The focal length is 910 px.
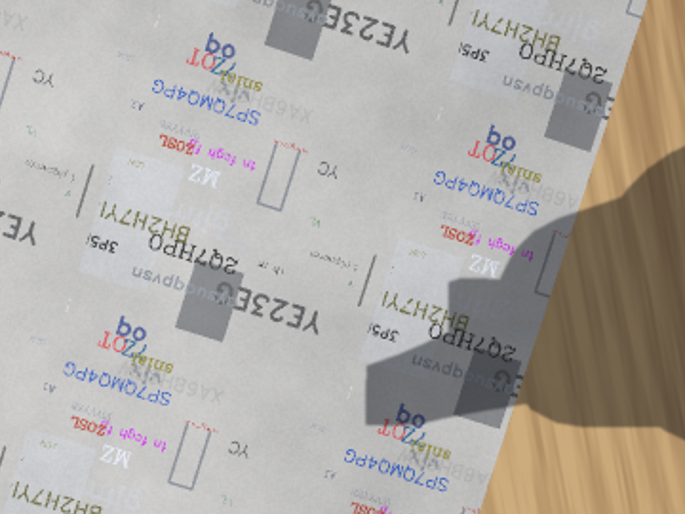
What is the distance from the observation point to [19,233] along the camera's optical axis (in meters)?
0.25

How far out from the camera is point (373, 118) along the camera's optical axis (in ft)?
0.84

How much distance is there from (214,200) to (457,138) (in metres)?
0.07

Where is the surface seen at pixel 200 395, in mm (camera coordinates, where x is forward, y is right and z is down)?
(256, -40, 39)

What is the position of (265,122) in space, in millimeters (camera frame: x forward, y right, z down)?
(255, -22, -37)

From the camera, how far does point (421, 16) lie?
257mm

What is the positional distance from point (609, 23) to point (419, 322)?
3.92 inches

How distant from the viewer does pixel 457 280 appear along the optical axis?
0.26 meters

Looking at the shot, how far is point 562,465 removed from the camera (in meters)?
0.27

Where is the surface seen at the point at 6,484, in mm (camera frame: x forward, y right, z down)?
(253, -94, 64)

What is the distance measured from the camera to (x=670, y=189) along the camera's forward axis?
0.26 meters

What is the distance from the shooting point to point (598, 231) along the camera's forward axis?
0.26 metres

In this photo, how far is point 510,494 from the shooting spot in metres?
0.26

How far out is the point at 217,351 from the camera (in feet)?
0.84
